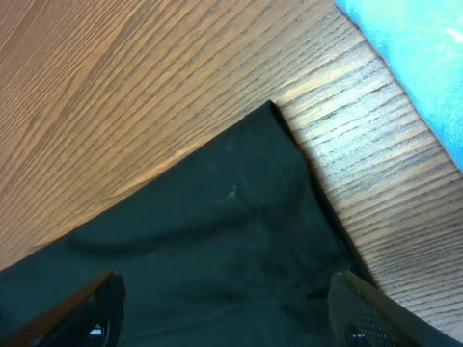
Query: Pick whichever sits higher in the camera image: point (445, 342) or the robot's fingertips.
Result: the robot's fingertips
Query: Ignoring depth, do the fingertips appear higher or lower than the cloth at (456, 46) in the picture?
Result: lower
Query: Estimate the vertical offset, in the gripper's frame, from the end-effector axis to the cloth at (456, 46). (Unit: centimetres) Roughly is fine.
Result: 6 up
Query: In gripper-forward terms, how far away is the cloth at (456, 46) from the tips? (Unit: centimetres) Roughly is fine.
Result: 8
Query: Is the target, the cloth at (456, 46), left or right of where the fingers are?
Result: right
